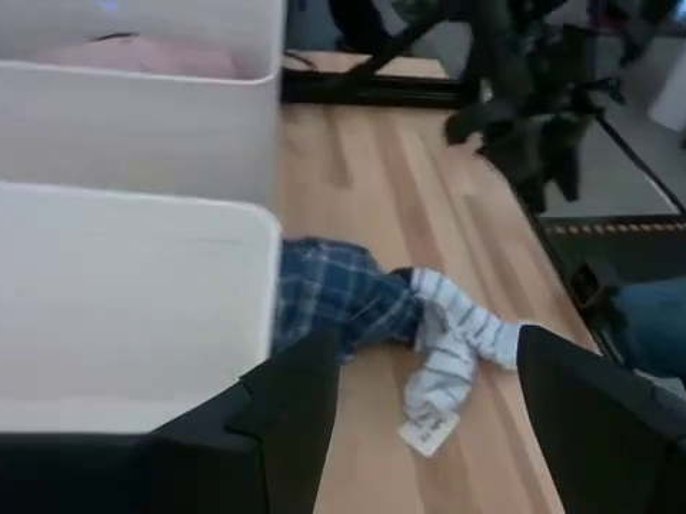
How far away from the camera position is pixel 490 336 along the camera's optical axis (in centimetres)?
44.0

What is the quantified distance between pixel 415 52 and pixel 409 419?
0.660 meters

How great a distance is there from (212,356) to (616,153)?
2333 mm

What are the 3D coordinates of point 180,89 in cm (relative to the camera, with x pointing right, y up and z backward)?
(-12.3, 12.9, -36.6)

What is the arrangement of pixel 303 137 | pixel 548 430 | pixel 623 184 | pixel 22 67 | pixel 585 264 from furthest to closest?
1. pixel 623 184
2. pixel 303 137
3. pixel 585 264
4. pixel 22 67
5. pixel 548 430

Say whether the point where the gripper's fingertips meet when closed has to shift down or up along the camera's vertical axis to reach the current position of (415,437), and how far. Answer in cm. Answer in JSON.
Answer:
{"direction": "down", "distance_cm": 13.6}

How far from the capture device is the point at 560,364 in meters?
0.077

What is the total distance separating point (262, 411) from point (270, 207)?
1.468ft

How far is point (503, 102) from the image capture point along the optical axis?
0.359 metres

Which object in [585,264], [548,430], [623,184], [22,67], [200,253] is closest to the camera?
[548,430]

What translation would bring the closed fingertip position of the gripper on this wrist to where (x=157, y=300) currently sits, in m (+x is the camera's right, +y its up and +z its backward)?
(-0.140, -0.008, -0.205)

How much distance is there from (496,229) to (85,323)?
0.447 m

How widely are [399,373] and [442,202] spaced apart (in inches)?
9.95

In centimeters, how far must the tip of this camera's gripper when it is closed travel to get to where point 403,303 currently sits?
32.4

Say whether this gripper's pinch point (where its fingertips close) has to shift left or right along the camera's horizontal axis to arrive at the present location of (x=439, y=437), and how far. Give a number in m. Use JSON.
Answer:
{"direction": "right", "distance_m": 0.064}

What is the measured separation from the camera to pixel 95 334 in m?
0.339

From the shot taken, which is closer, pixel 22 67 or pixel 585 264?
pixel 22 67

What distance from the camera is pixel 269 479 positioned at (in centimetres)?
6.3

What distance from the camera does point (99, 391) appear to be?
0.386 m

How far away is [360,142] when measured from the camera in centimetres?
65.6

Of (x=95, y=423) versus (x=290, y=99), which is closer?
(x=95, y=423)

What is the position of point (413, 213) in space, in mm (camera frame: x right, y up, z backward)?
(89, 54, -573)

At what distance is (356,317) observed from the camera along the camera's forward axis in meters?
0.414

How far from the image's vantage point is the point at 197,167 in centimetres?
42.9

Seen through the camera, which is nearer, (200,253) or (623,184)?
(200,253)

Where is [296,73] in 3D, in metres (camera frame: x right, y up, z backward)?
(-0.070, 0.283, -0.723)

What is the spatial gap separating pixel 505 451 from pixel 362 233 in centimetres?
27.7
